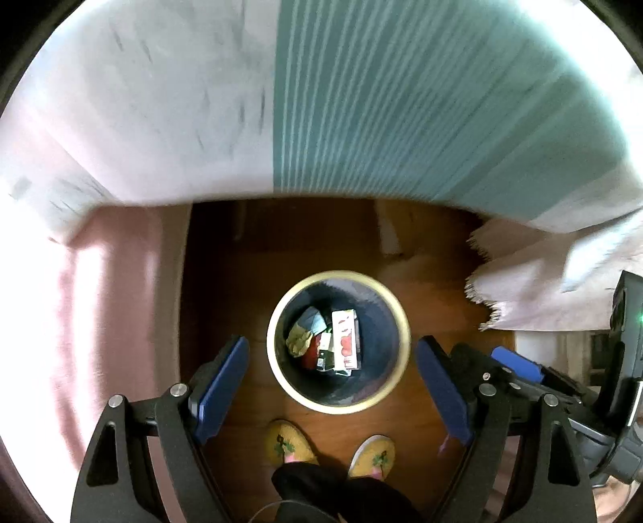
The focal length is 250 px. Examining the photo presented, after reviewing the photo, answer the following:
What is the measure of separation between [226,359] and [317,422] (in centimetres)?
58.9

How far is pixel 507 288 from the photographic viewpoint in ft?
1.717

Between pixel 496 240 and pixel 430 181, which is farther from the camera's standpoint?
pixel 496 240

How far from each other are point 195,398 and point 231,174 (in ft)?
0.442

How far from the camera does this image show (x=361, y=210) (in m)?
0.692

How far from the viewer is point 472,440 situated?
0.053m

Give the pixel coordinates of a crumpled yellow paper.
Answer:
(299, 340)

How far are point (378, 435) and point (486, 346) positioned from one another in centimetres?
43.4

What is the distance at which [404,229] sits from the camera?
70.2 cm

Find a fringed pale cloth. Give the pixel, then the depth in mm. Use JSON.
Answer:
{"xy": [543, 289], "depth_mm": 402}

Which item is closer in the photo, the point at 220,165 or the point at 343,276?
the point at 220,165

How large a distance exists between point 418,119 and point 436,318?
650 mm

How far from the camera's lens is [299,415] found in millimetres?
560

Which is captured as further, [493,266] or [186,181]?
[493,266]

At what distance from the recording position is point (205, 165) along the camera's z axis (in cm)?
13.1

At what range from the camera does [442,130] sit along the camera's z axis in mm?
109

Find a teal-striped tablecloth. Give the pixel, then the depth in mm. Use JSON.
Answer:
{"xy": [402, 100], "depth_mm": 93}

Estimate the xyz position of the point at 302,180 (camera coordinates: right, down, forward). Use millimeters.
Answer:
(-20, -64, 160)

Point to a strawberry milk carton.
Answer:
[345,342]

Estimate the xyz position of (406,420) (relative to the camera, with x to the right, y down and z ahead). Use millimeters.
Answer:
(214, 417, 592)

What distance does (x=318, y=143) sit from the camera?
0.124m

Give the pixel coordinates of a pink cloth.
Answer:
[101,322]
